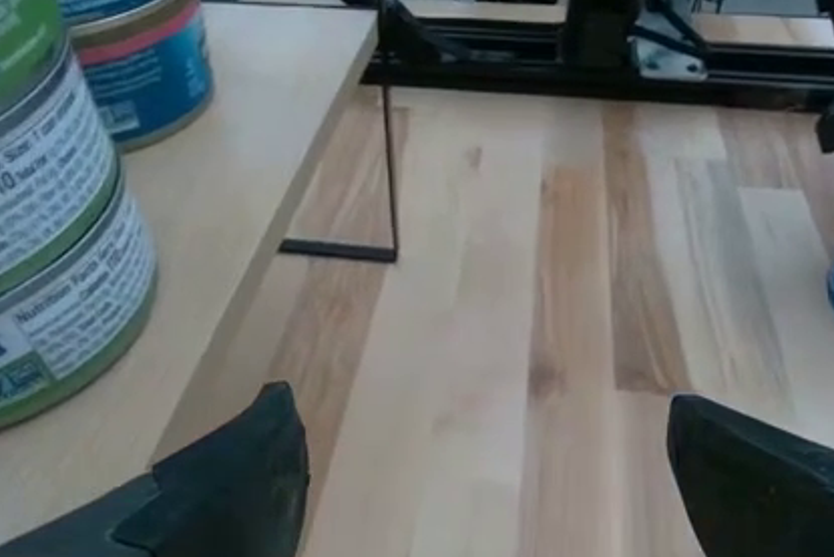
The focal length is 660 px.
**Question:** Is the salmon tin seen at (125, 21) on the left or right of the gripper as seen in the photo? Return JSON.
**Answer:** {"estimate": "left"}

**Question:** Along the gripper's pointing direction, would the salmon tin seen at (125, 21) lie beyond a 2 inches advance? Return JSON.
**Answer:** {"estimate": true}

